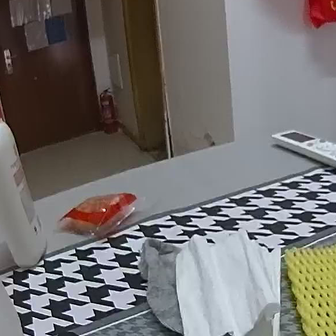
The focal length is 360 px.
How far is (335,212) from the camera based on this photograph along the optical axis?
0.341 metres

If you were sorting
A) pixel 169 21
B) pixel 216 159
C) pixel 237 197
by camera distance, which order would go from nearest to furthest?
pixel 237 197 → pixel 216 159 → pixel 169 21

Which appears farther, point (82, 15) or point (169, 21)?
point (82, 15)

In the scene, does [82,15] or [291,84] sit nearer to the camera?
[291,84]

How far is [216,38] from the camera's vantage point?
1378 millimetres

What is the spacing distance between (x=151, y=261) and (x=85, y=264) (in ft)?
0.295

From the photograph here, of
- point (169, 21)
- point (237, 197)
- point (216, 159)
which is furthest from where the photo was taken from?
point (169, 21)

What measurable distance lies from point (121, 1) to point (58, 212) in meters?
2.613

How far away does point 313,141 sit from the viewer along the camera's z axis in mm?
493

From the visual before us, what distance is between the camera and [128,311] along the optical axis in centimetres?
26.0

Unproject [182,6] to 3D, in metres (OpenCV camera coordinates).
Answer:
(0.037, -0.787, 1.618)

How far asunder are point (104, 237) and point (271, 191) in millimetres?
198

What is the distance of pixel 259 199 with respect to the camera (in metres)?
0.390

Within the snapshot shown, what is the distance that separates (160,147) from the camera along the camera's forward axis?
2.917 metres

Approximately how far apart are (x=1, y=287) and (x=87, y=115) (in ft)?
12.030

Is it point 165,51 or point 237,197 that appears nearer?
point 237,197

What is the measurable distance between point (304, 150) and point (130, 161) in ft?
7.799

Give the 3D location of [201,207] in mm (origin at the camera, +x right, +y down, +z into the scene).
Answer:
(37, 44, 394)

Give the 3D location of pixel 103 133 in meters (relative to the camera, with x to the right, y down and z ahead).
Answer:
(-0.686, -0.368, 3.721)

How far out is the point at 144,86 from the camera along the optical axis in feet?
9.044

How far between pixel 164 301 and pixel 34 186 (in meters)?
2.643

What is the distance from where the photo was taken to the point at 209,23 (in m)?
1.397

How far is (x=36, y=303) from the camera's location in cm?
28.5
